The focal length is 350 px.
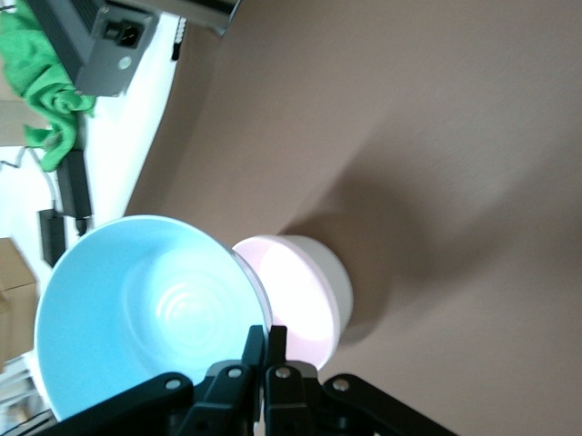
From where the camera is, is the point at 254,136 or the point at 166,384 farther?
the point at 254,136

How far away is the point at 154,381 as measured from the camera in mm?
111

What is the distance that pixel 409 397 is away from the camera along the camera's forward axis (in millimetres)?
284

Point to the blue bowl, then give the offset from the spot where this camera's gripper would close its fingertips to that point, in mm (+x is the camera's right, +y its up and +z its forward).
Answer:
(146, 310), offset (-71, 9, 32)

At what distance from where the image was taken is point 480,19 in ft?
0.672

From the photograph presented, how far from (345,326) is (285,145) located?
16.1 centimetres

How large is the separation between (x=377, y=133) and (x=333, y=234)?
3.55 inches

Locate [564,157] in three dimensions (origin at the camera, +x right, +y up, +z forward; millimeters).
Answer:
(151, 35, 194)

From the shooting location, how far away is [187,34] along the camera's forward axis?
353mm

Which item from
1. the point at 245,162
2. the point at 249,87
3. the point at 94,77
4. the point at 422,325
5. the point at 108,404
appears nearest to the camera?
the point at 108,404

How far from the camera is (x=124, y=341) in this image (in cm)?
19.3

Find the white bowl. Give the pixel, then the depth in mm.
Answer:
(338, 284), 267 mm

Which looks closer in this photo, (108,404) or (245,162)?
(108,404)

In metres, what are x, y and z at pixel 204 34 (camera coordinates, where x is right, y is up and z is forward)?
(-0.087, 0.181, 0.340)

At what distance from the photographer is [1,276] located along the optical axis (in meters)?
0.807

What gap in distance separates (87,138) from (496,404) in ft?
1.956

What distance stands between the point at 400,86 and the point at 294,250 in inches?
5.35

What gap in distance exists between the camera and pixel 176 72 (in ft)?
1.228

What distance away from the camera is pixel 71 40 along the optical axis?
38.2 centimetres
